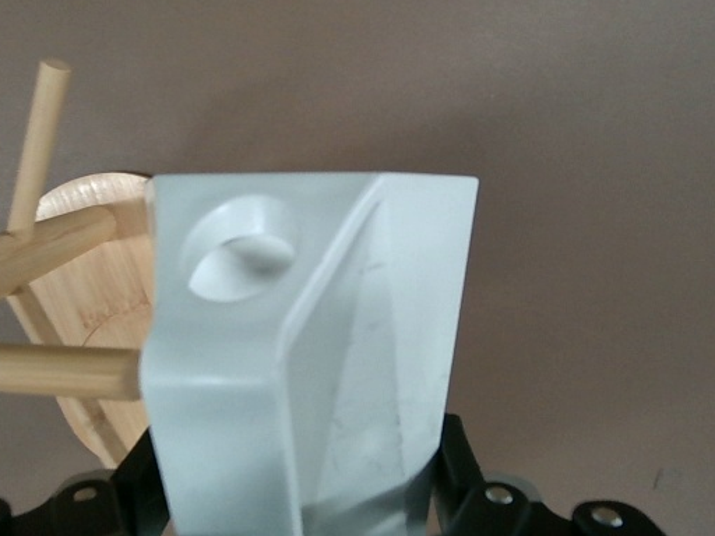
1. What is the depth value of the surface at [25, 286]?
The surface at [25, 286] sits 8.6 inches from the camera.
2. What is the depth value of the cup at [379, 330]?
The cup at [379, 330] sits 4.9 inches from the camera.
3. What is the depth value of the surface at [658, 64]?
The surface at [658, 64] sits 15.9 inches from the camera.
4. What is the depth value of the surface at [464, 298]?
The surface at [464, 298] sits 16.3 inches from the camera.
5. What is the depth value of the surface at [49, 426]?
The surface at [49, 426] sits 14.9 inches from the camera.
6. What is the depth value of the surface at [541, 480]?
The surface at [541, 480] sits 18.1 inches from the camera.
